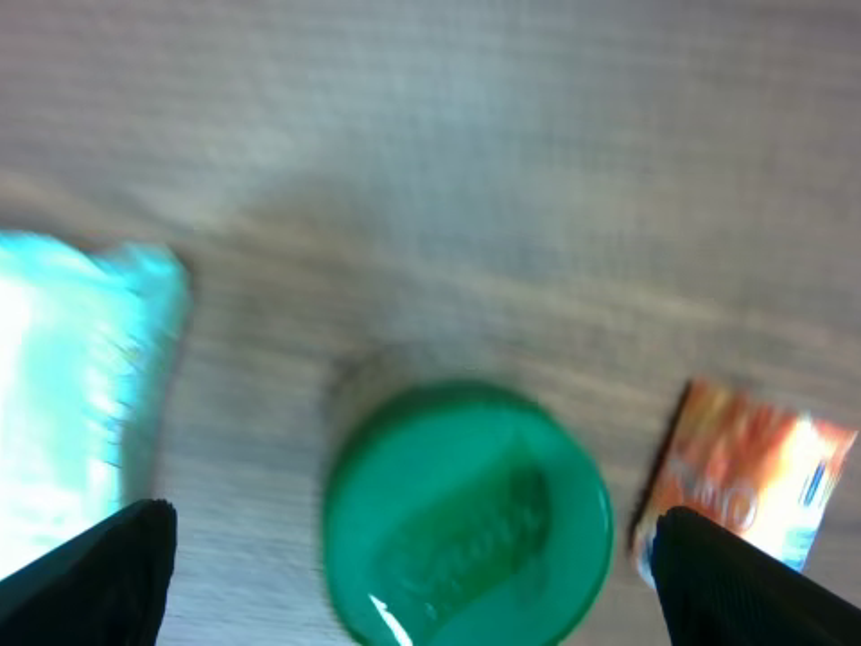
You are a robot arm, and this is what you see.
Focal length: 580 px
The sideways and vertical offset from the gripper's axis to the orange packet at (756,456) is 105 millimetres to the right and 42 millimetres down.
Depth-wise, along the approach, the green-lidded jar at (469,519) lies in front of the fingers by 25 millimetres.
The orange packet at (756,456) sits 136 millimetres from the gripper's fingertips.
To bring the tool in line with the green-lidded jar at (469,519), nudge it right.
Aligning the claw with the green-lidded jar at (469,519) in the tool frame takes 11 millimetres to the right and 20 millimetres down.
